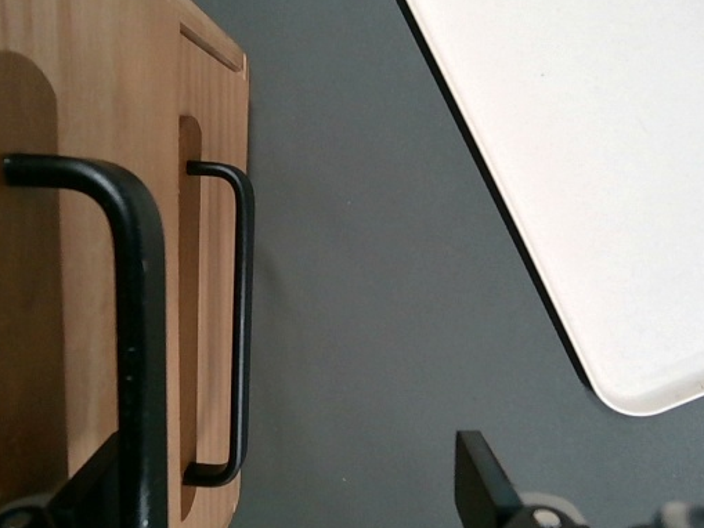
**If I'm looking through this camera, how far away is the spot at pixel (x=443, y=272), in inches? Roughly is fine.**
15 in

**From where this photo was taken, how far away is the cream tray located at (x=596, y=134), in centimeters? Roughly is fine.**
37 cm

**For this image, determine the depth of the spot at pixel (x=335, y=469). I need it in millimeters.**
420 mm

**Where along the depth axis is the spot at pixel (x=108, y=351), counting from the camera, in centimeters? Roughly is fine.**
17 cm

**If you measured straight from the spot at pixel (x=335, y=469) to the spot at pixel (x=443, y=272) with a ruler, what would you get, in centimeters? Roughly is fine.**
18 cm

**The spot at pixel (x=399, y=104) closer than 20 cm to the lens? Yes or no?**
no

